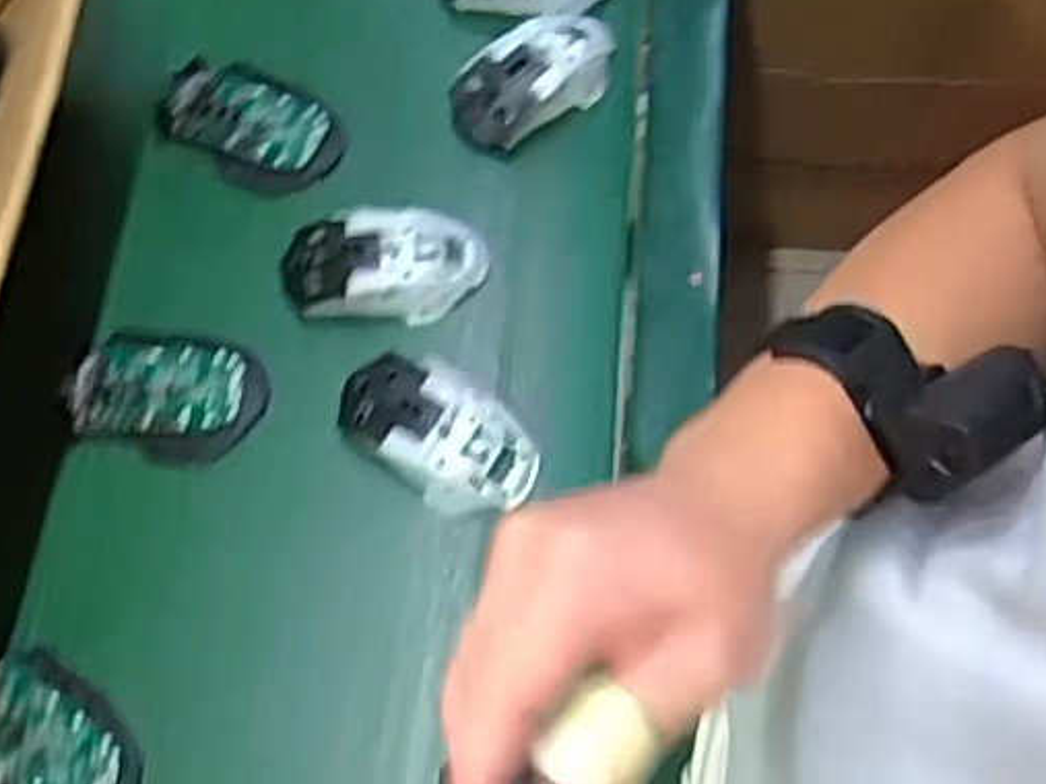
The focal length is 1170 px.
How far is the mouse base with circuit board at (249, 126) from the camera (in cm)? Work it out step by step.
Edge pixels: (170, 79), (332, 171)
Actual size ≈ 11.6 cm
Size in pixels = √((332 - 170)² + (171 - 79)²) = 186 px
Depth = focal length · actual size / size in pixels = 1170 · 11.6 / 186 = 73.0 cm
